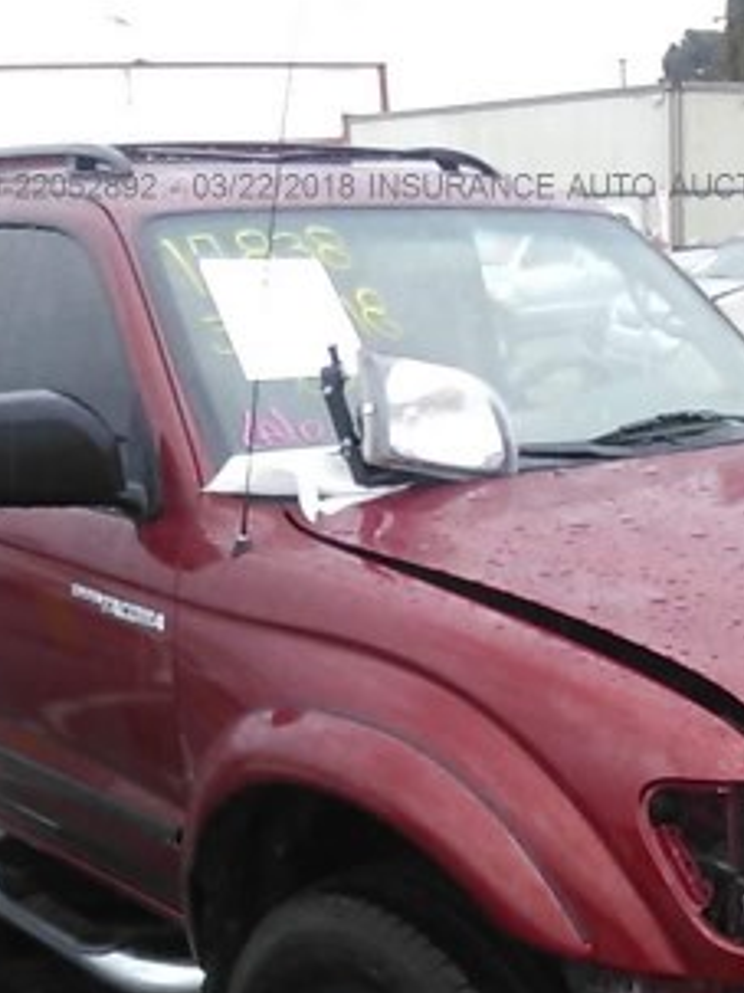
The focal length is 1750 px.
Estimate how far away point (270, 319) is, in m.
3.39
